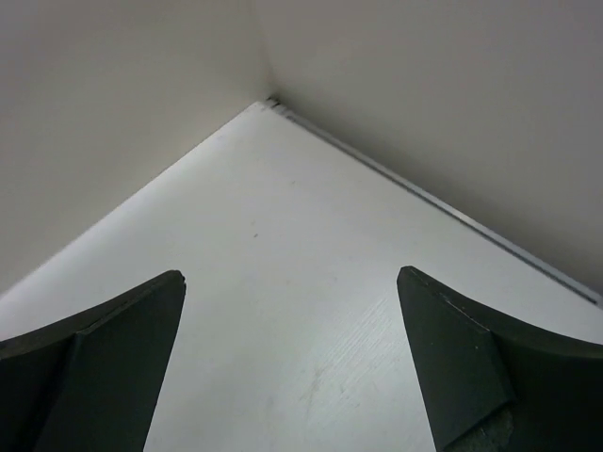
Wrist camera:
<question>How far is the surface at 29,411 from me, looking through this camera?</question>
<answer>approx. 67 millimetres</answer>
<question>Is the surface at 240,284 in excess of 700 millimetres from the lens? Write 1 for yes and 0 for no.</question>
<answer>0</answer>
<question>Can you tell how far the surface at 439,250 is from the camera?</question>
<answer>approx. 506 millimetres</answer>
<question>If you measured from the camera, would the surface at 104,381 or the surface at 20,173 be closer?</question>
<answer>the surface at 104,381</answer>
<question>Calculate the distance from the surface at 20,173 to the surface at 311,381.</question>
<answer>approx. 476 millimetres</answer>
